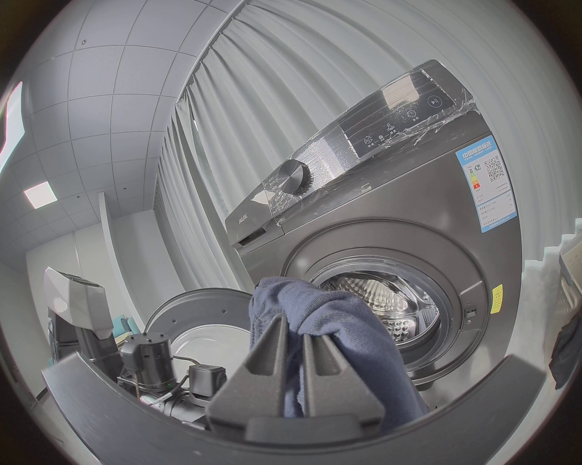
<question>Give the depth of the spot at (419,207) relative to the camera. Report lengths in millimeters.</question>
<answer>Roughly 171 millimeters from the viewpoint.</answer>
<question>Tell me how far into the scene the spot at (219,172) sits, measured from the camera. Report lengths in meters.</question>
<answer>1.222 meters.</answer>
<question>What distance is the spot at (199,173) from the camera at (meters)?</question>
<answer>1.361 meters.</answer>
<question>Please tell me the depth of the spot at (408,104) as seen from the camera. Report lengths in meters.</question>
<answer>Looks like 0.135 meters.</answer>
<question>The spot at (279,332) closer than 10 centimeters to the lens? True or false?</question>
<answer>true</answer>
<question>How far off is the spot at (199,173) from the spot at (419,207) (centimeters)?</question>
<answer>It comes to 169.6 centimeters.</answer>
